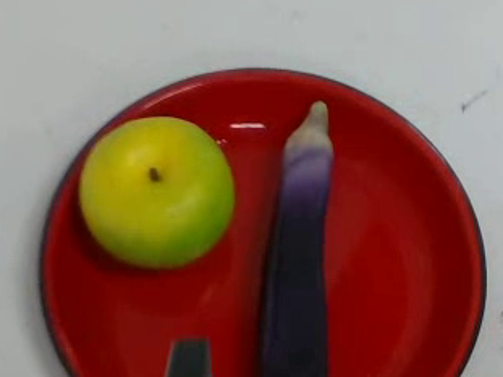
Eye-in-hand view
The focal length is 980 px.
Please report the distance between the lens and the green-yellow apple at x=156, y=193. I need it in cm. About 50.5 cm.
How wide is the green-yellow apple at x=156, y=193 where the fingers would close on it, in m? About 0.082 m.
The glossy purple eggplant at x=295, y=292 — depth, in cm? About 50.8 cm.
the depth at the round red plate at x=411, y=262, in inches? About 22.0 in.
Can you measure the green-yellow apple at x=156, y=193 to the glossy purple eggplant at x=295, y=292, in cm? About 8.8 cm.
